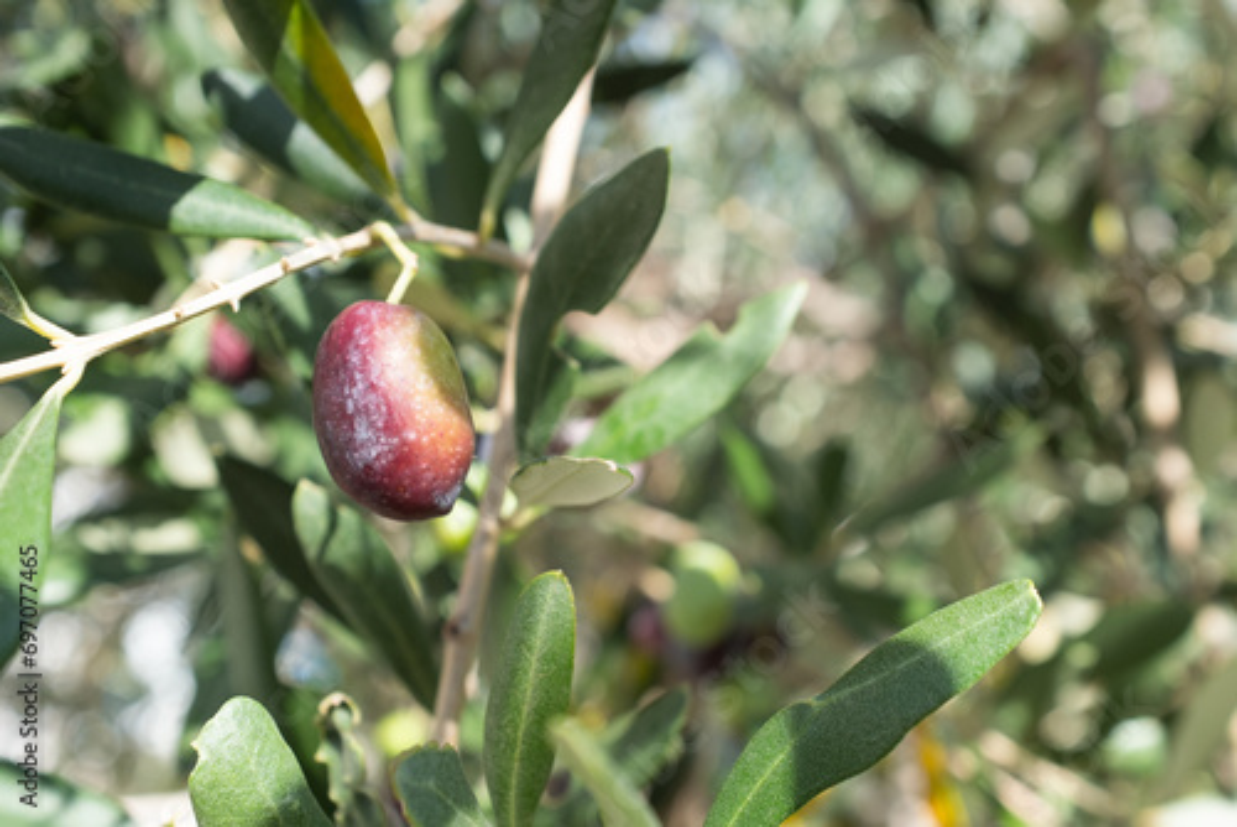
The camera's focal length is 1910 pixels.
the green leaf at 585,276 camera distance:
0.20 m.
